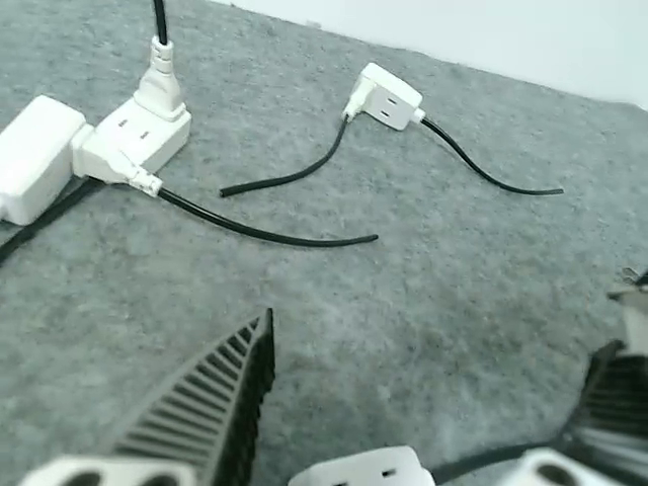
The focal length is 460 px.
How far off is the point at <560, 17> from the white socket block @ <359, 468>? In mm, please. 509 mm
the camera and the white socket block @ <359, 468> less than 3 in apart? no
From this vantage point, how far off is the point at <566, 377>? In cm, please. 25.5 cm
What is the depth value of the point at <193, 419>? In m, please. 0.084 m
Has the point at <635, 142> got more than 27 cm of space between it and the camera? yes
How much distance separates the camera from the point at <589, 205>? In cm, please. 40.0 cm
